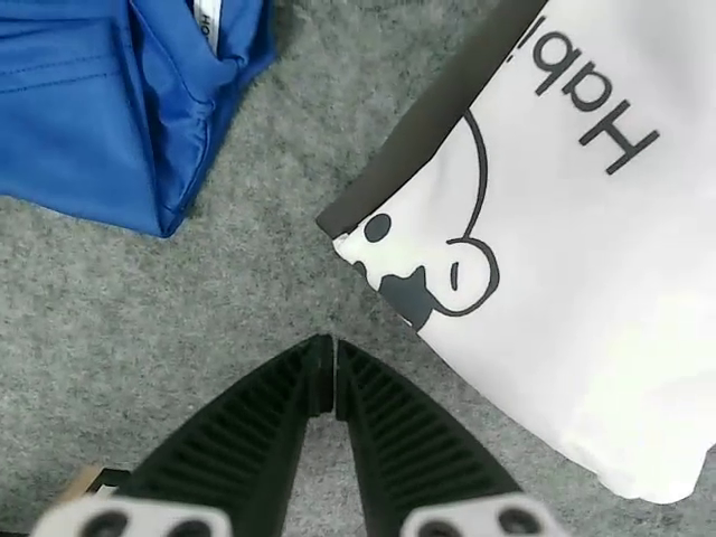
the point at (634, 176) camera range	6.5 inches
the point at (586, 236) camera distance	6.7 inches
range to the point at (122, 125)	7.9 inches
